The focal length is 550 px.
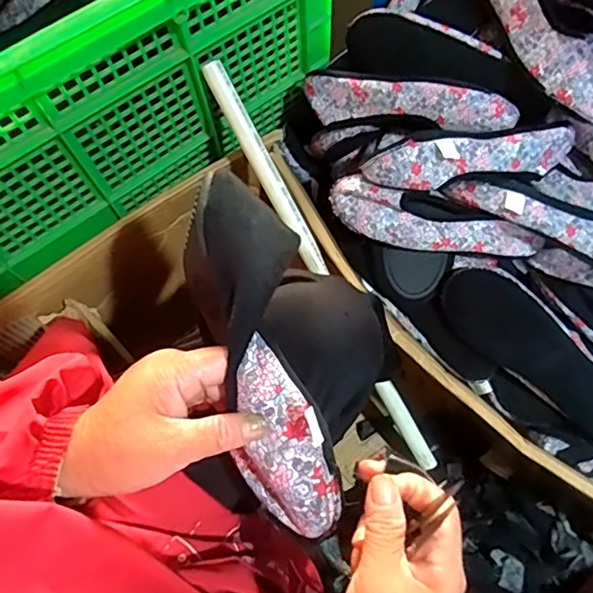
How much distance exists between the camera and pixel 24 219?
626mm

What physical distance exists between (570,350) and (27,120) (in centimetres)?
63.8

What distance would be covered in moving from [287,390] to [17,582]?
167mm

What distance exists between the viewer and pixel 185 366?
333 mm

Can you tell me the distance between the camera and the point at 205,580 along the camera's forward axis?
0.392m

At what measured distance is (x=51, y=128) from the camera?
53.9cm

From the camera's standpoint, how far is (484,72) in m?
0.669

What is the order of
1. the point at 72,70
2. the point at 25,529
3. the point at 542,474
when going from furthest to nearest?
the point at 542,474, the point at 72,70, the point at 25,529

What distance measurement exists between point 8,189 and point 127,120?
144 mm

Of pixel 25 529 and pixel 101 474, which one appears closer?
pixel 25 529

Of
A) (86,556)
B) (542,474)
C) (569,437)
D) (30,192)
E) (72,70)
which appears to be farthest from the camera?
(542,474)

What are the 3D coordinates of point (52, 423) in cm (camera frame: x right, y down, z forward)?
(-14.4, 7.5, 33.2)

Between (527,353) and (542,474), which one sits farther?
(542,474)

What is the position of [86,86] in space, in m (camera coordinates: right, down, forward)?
(-0.208, -0.208, 0.542)

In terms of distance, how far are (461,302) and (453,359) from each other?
0.071 m

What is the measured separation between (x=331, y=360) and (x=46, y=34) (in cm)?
36.3

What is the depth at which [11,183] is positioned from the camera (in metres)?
0.576

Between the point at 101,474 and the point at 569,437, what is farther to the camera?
the point at 569,437

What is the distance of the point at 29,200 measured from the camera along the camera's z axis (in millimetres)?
609

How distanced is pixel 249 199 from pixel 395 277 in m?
0.368

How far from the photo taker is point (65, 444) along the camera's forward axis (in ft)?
1.062

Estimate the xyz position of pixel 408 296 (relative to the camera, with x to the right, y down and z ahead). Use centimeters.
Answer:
(13.9, 0.0, 68.9)

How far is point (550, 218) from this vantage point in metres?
0.618
